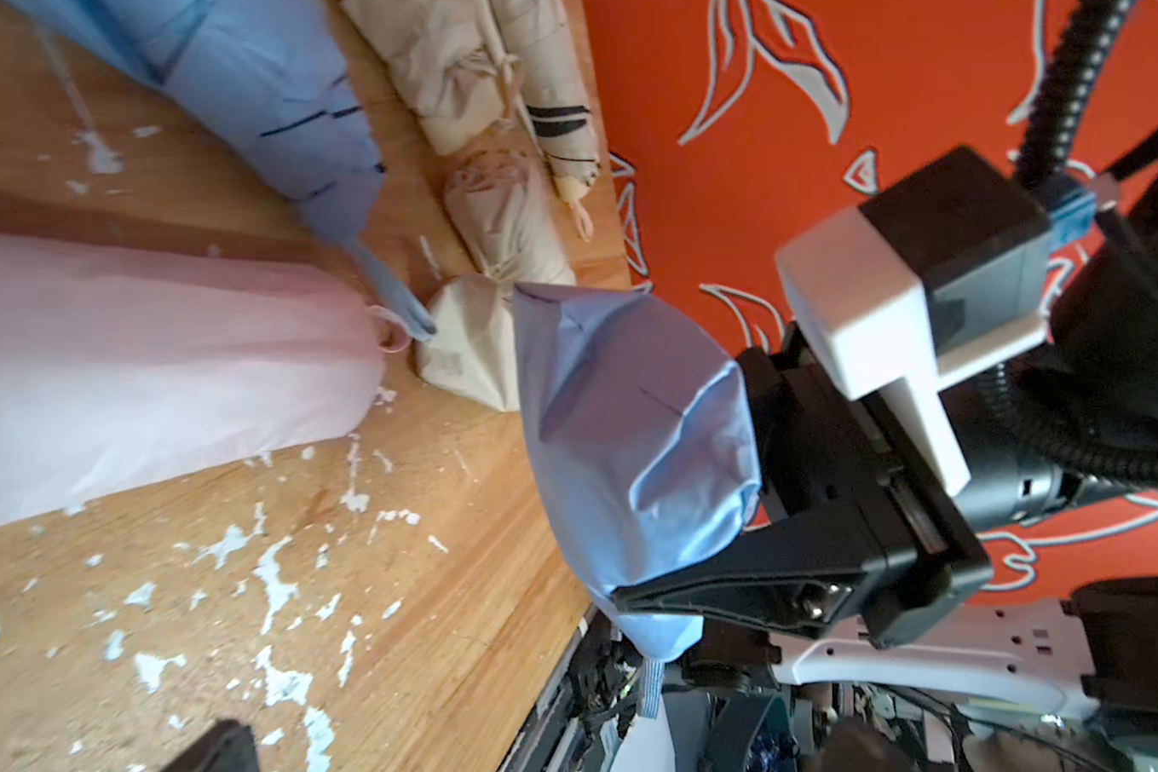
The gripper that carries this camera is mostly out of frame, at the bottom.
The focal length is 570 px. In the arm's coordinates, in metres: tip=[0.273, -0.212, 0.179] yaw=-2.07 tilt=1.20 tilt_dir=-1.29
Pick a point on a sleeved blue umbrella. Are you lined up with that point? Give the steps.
Sleeved blue umbrella: at (190, 6)
Spot straight below the gripper: (60, 672)
Offset right in the picture ~ -0.016 m (measured parallel to the ground, though from here the point appears right of the landing spot)
Offset up in the picture ~ 0.193 m
Picture right, in the arm's axes = (cos(yaw), sin(yaw)) = (cos(-2.07), sin(-2.07)) = (-0.479, -0.878)
Picture up, in the arm's axes = (-sin(yaw), cos(yaw)) = (0.878, -0.479)
Move = offset right * picture right + offset up * picture up = -0.016 * (-0.479, -0.878) + 0.193 * (0.878, -0.479) = (0.177, -0.078) m
New position = tip + move = (0.273, -0.212) + (0.177, -0.078) = (0.450, -0.290) m
Length of the move = sqrt(0.177**2 + (-0.078)**2) = 0.193 m
Lined up (within 0.02 m)? 0.193 >= 0.02, so no
